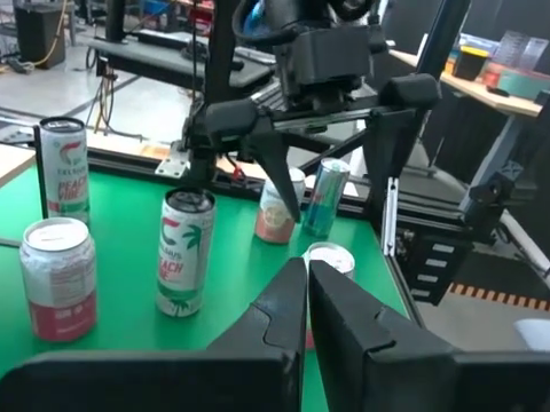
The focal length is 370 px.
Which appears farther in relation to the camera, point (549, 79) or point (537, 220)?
point (537, 220)

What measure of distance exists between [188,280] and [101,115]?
1052 millimetres

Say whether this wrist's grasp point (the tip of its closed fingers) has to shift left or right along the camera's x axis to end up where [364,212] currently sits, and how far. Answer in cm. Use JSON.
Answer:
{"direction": "right", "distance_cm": 17.4}

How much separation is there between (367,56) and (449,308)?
199.6 centimetres

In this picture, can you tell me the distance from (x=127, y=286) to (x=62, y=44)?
4.509 metres

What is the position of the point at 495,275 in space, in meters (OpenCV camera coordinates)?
(1.360, 0.428, 2.273)

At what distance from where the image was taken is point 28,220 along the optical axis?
550 mm

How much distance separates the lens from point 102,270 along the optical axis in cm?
49.3

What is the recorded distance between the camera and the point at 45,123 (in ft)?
1.593

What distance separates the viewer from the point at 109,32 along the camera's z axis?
1080mm

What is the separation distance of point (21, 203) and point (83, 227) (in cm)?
29.7

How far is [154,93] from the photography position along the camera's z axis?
3756 millimetres

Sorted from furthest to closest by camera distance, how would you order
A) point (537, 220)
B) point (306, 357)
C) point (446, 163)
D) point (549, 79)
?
point (446, 163) > point (537, 220) > point (549, 79) > point (306, 357)

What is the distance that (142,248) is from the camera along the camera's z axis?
1.801ft

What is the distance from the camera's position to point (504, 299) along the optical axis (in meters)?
2.085

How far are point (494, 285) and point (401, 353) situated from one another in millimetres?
2511

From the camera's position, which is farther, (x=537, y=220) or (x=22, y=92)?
(x=22, y=92)

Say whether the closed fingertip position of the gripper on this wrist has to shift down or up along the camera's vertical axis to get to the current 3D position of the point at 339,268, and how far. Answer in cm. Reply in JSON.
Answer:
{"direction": "down", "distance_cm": 4.8}

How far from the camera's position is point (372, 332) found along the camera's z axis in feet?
0.208

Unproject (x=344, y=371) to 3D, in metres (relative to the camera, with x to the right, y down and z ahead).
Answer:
(0.013, 0.032, 0.071)

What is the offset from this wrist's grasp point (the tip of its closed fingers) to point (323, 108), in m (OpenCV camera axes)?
(0.028, -0.095, 0.178)

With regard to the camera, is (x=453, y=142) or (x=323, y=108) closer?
(x=323, y=108)

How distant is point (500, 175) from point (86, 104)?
3.375 m

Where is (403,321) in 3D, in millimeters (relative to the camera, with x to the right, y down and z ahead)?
(24, 21, 68)

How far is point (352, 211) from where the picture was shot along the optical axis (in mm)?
763

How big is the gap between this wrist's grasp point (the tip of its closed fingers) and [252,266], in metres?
0.465

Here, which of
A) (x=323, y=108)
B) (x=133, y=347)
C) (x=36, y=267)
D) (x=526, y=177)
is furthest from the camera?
(x=526, y=177)
